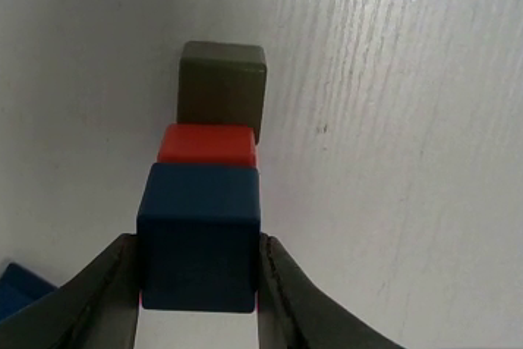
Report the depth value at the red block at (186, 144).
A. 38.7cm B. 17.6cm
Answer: B
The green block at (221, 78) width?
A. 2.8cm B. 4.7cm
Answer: A
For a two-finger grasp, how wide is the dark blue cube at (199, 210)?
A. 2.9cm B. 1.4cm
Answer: A
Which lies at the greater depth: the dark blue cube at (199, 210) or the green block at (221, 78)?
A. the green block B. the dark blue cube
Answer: A
